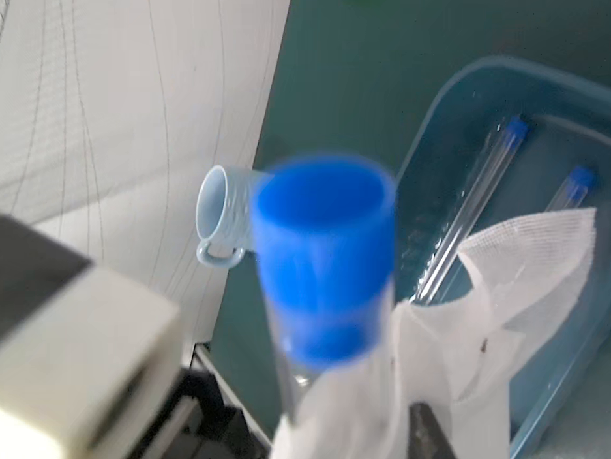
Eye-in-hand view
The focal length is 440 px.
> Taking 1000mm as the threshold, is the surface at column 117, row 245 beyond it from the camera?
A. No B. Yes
A
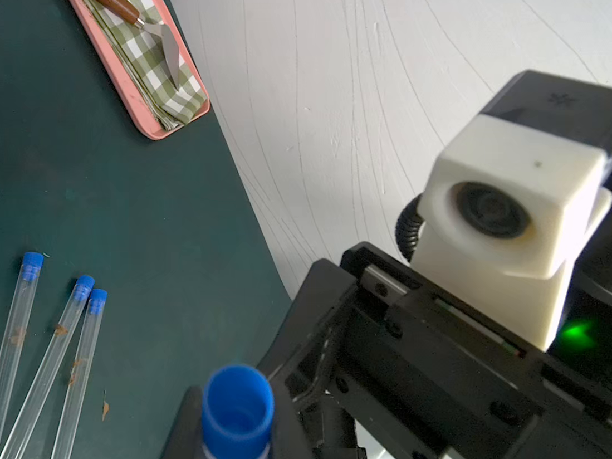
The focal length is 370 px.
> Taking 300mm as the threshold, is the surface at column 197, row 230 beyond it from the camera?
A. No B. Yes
B
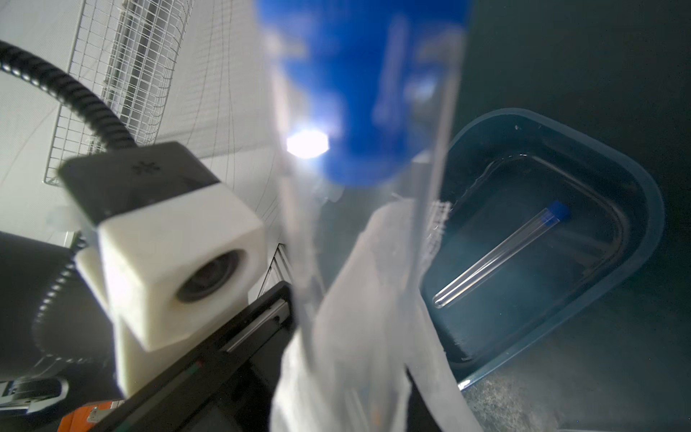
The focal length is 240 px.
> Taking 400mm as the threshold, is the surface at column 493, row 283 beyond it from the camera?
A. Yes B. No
B
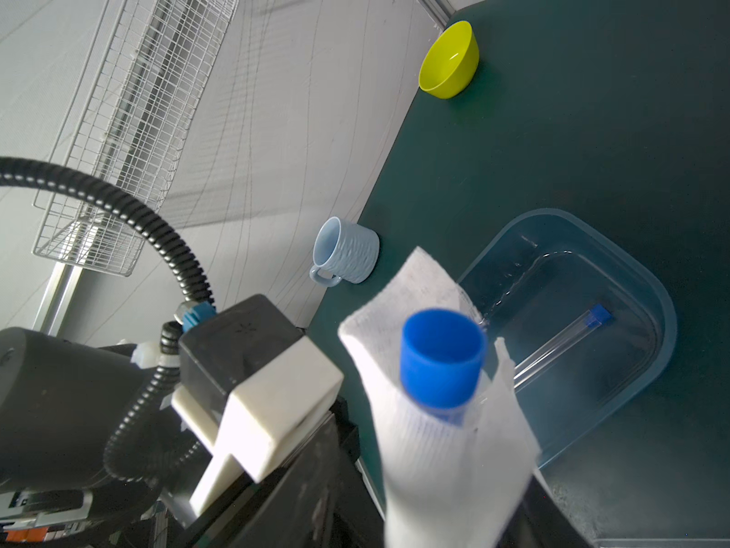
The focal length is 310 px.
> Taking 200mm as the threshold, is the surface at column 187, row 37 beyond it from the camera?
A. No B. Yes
B
